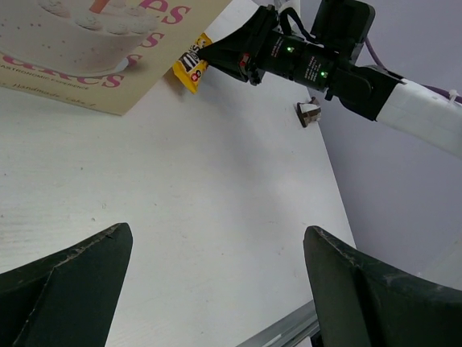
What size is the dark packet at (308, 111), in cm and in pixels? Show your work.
Physical size ≈ 5.3 cm
Edges: (305, 102), (313, 122)
Size in the image = √((313 - 305)² + (122 - 102)²) = 22 px
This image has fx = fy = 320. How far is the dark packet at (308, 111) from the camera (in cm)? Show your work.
Distance from the camera = focal length · physical size / size in the image = 320 · 5.3 / 22 = 77.1 cm
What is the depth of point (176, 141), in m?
0.445
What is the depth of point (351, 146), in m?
0.854
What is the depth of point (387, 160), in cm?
79.7
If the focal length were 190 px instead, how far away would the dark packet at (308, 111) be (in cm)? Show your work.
Distance from the camera = focal length · physical size / size in the image = 190 · 5.3 / 22 = 45.8 cm
